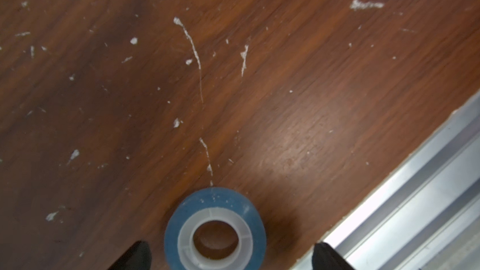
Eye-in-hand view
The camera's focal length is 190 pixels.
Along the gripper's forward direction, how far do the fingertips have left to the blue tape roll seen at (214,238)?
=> 9 millimeters
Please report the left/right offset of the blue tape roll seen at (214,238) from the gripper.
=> 10 millimeters to the left
